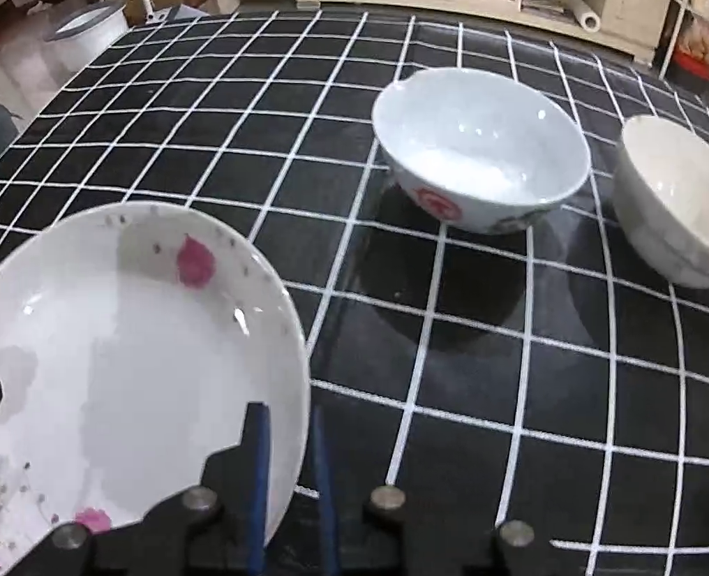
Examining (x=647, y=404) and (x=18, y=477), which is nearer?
(x=18, y=477)

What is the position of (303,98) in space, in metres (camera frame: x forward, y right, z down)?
(0.303, -0.035, -0.146)

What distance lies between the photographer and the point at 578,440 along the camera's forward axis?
16.9 centimetres

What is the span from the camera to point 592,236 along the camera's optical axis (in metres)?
0.23

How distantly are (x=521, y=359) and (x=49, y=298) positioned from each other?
233 mm

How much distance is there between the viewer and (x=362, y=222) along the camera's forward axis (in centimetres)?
23.4

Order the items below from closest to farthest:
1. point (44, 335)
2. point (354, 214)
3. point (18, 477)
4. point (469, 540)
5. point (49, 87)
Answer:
point (469, 540)
point (18, 477)
point (44, 335)
point (354, 214)
point (49, 87)

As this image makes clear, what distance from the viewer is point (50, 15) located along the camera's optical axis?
196.5cm

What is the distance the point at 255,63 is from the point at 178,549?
37.8 cm

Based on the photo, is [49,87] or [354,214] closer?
[354,214]

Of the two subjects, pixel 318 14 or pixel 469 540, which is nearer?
pixel 469 540

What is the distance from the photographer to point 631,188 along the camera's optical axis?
19.0cm

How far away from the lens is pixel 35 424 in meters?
0.15

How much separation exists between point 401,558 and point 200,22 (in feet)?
1.75

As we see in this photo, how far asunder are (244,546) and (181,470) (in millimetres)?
104

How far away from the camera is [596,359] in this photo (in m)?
0.19

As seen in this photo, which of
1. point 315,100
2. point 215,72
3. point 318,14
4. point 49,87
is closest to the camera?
point 315,100

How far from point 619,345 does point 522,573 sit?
0.17 meters

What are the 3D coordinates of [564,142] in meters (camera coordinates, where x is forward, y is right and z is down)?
(0.206, 0.118, -0.080)

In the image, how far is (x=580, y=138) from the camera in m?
0.20

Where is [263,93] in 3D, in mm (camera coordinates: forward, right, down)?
(310, -68, -156)

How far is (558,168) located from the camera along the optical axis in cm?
20.5

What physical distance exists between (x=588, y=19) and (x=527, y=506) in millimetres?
1705
